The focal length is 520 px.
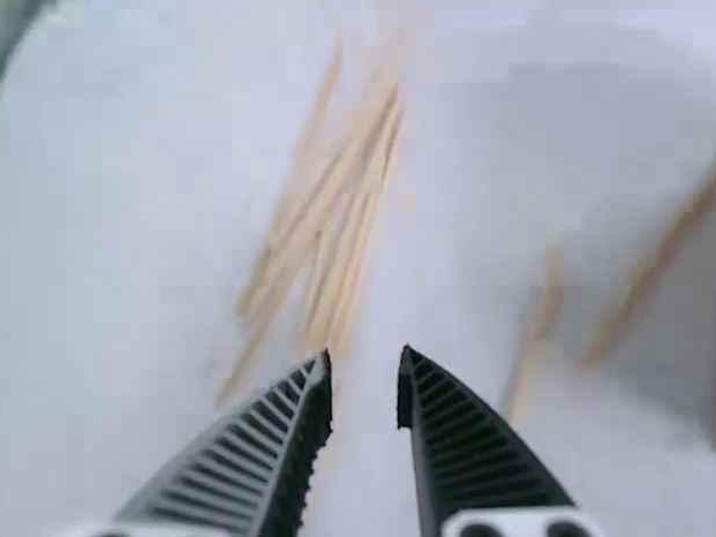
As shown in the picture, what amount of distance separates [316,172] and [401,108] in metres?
0.06

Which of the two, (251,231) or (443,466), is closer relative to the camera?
(443,466)

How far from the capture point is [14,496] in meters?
0.31

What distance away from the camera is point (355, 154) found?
0.975ft

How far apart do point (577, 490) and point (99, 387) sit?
10.47 inches

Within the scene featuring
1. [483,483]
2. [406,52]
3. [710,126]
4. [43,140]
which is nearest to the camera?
[483,483]

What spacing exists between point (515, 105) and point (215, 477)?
0.24 metres

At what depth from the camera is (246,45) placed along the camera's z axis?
0.37 meters

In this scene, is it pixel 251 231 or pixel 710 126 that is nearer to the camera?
pixel 710 126

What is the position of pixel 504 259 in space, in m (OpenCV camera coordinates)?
(0.067, -0.004, 0.239)

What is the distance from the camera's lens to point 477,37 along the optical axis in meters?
0.29

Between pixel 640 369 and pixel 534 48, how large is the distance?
0.560ft

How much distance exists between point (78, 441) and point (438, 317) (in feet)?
0.74

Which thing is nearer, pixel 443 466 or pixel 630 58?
pixel 443 466

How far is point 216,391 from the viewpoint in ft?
0.91

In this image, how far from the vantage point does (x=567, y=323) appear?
8.57 inches

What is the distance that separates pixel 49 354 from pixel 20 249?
0.341 ft

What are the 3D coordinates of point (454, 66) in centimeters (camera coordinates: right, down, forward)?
(5.4, -11.3, 29.0)

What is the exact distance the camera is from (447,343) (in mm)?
236

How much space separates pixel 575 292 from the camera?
0.22 metres

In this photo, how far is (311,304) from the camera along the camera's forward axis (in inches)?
10.76

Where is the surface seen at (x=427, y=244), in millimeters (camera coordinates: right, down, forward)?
(34, -12, 258)

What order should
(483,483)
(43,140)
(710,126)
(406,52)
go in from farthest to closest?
(43,140), (406,52), (710,126), (483,483)
